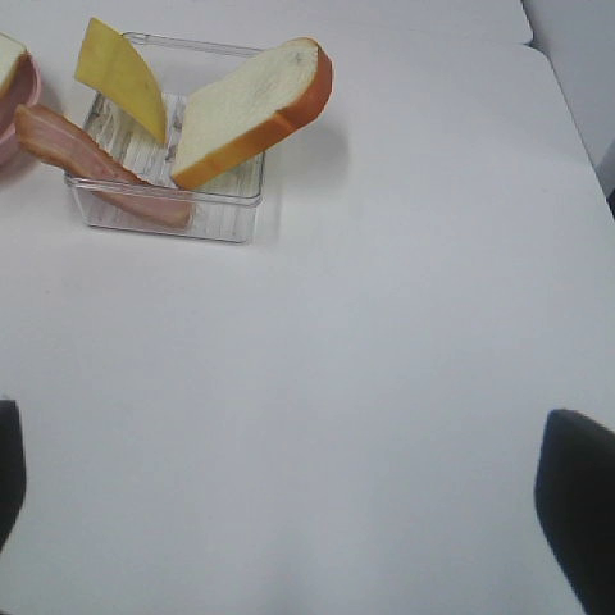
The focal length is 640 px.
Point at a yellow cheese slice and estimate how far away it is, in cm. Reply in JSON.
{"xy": [112, 67], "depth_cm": 49.1}
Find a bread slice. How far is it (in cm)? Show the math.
Location: (277, 92)
Edge pixels: (176, 153), (330, 60)
Size in the image = √((330 − 176)² + (153 − 60)²) = 180 px
True size ≈ 13.0 cm
Depth = focal length × true size / size in the image = 640 × 13.0 / 180 = 46.2 cm
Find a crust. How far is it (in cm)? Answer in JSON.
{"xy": [308, 105], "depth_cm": 42.6}
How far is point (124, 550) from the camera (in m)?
0.323
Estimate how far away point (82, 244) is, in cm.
44.7
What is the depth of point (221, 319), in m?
0.416
